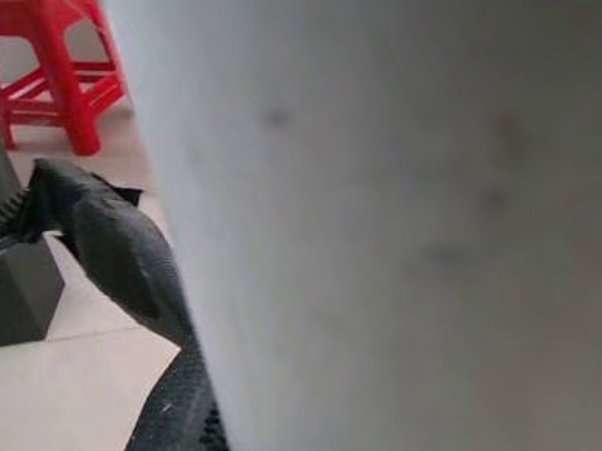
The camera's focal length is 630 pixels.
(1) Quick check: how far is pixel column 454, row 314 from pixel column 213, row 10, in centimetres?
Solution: 2.8
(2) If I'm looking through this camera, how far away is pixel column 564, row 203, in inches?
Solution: 1.6
